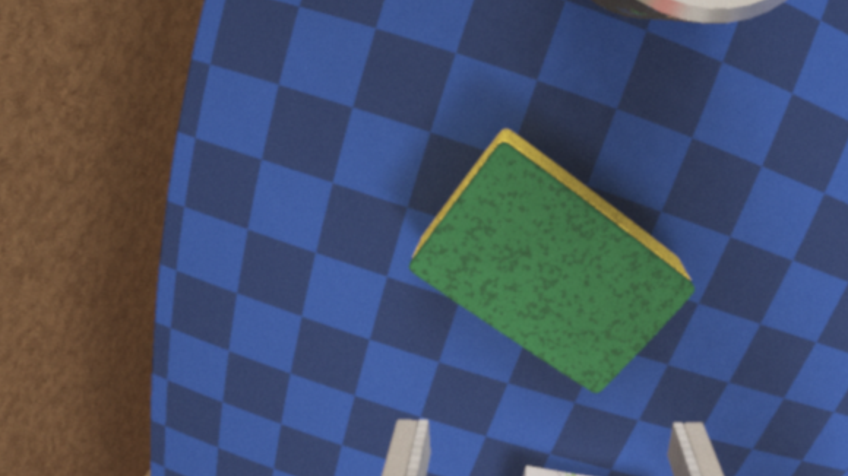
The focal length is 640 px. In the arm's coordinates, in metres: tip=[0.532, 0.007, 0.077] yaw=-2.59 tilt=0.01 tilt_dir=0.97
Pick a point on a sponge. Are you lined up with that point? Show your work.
Sponge: at (550, 265)
Spot straight below the gripper: (542, 264)
Gap right in the picture ≈ 0.002 m
Gap up in the picture ≈ 0.000 m
Picture right, in the arm's axes = (cos(yaw), sin(yaw)) = (cos(-2.59), sin(-2.59)) = (-0.852, -0.524)
Picture up, in the arm's axes = (-sin(yaw), cos(yaw)) = (0.524, -0.852)
Move = gap right · picture right + gap up · picture up = 0.002 · (-0.852, -0.524) + 0.000 · (0.524, -0.852) = (-0.002, -0.001) m
Target = tip + move = (0.532, 0.007) + (-0.002, -0.001) = (0.530, 0.006) m
Distance to move = √((-0.002)² + (-0.001)²) = 0.002 m
Lined up (within 0.02 m)? 0.002 < 0.02, so yes
